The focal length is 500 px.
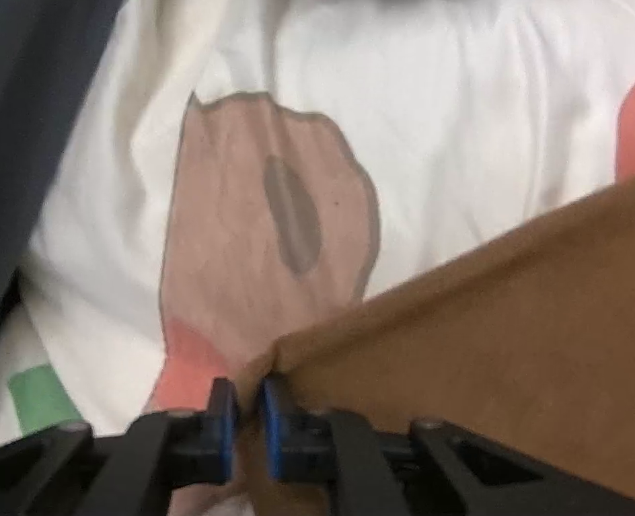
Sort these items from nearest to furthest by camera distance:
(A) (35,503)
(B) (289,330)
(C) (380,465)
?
(A) (35,503) < (C) (380,465) < (B) (289,330)

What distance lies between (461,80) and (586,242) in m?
0.070

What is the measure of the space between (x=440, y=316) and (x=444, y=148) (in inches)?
2.17

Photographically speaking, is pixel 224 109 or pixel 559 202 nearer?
pixel 559 202

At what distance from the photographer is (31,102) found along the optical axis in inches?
6.04

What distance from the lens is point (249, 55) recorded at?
0.579ft

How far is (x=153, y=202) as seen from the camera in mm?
172

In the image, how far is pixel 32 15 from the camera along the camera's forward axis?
140mm

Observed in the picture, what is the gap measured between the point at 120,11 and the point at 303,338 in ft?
0.485

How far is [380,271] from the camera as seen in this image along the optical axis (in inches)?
6.31

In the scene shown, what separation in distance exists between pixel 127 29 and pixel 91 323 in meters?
0.121

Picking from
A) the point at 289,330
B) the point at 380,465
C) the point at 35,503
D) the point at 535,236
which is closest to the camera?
the point at 35,503

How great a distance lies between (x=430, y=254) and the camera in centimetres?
15.7

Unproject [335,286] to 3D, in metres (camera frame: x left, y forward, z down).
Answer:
(-0.006, 0.163, 0.009)

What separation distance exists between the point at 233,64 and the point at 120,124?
49 millimetres

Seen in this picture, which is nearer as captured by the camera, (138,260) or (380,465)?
(380,465)

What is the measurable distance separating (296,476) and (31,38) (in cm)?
16.7

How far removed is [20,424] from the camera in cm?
17.1

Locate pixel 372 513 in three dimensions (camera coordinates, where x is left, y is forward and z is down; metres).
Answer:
(-0.010, 0.071, 0.040)

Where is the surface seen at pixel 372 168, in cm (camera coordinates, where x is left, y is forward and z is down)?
(-1.9, 16.3, -3.0)

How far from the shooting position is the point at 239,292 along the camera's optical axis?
0.168 meters

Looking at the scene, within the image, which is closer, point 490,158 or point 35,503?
point 35,503

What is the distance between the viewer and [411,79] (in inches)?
6.51
